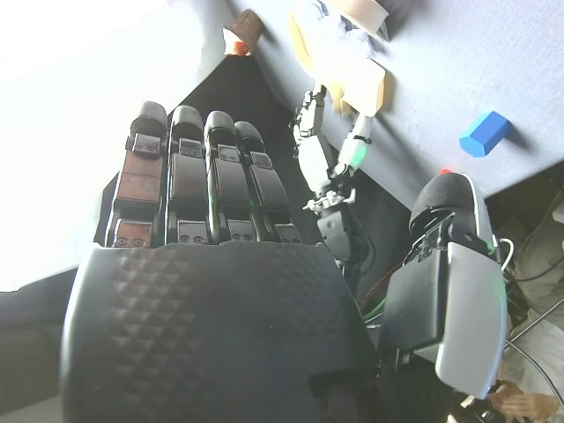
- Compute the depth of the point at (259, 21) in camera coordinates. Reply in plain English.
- Roughly 53 cm.
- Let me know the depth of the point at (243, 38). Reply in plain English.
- 53 cm or so.
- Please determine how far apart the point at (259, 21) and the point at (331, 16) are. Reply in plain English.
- Somewhere around 24 cm.
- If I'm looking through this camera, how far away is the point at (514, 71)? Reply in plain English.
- About 24 cm.
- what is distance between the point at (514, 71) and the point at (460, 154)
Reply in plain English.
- Looks like 18 cm.
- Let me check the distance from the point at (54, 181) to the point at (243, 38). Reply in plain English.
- About 53 cm apart.
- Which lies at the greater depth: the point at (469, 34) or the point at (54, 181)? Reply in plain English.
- The point at (54, 181), I'd say.
